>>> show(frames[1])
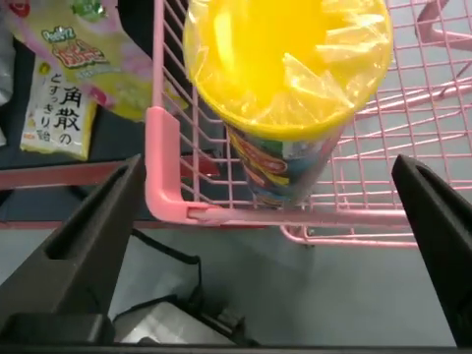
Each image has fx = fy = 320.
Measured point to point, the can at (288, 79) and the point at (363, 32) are 30mm apart.
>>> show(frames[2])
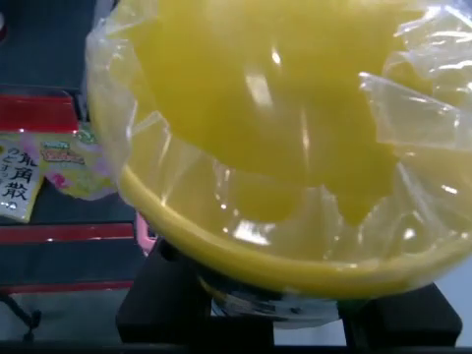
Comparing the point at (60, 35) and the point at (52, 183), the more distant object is the point at (52, 183).
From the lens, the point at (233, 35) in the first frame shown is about 108mm away.
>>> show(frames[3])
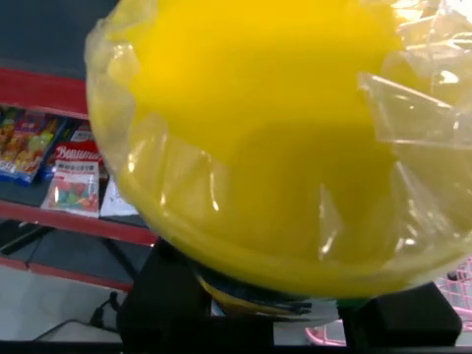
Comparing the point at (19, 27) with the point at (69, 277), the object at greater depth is the point at (69, 277).
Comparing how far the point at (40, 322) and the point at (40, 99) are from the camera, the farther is the point at (40, 322).
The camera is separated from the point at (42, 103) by 351mm.
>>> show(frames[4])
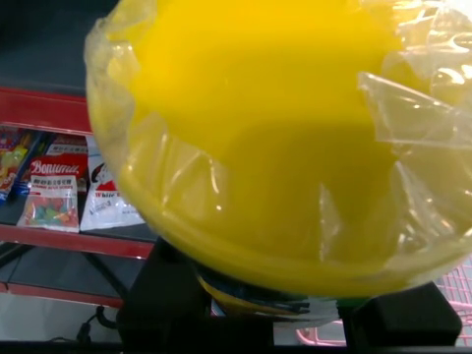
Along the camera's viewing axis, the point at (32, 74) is 333mm out.
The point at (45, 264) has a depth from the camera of 1045mm.
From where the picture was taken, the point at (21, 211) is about 699mm away.
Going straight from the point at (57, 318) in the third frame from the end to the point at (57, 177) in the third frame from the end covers 677mm.
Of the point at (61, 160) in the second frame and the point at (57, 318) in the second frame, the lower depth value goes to the point at (61, 160) in the second frame.
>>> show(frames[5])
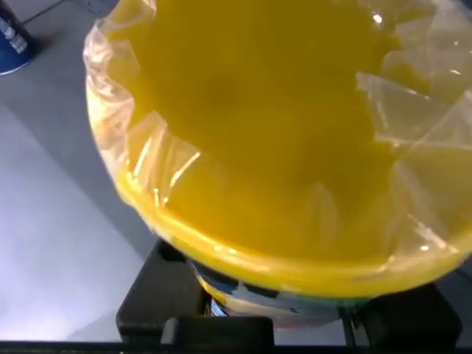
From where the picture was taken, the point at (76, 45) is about 393mm away.
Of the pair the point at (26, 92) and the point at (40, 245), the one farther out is the point at (26, 92).
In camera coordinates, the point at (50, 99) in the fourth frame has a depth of 323mm.
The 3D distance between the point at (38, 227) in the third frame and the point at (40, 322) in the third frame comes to 304mm.
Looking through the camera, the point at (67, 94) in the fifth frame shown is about 351mm away.
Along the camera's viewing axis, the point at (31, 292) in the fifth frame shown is 246mm out.
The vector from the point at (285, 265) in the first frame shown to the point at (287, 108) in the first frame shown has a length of 855mm.
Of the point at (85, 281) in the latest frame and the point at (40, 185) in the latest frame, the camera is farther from the point at (40, 185) in the latest frame.
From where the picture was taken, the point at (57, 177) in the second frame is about 648mm away.
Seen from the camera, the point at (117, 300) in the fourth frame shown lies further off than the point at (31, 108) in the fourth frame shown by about 680mm.
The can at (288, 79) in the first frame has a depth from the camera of 103mm.
